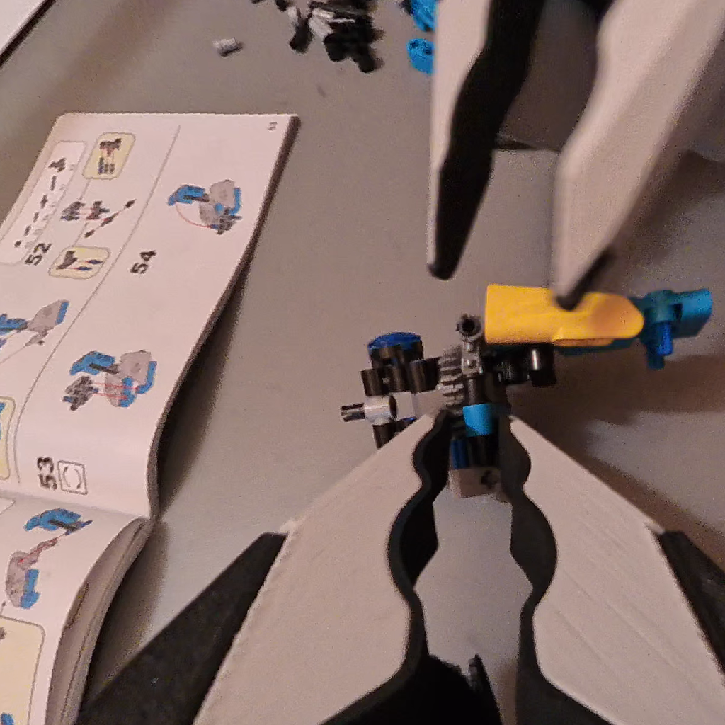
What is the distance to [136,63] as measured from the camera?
345mm

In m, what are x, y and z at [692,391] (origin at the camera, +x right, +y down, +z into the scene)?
(0.106, 0.009, 0.167)

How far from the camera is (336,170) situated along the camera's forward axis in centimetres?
26.6

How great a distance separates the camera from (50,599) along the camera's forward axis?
0.628ft

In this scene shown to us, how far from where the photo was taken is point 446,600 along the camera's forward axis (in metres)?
0.165

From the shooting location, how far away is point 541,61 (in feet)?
0.527

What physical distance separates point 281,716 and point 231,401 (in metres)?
0.173

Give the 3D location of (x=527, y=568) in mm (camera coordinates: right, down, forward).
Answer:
(32, 40, 101)

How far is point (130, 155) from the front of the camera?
12.26 inches

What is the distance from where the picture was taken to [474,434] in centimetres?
14.1

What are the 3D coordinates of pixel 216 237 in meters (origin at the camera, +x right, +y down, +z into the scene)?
(-0.055, -0.046, 0.267)

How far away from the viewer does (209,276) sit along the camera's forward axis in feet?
0.838

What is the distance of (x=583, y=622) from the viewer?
0.223 feet
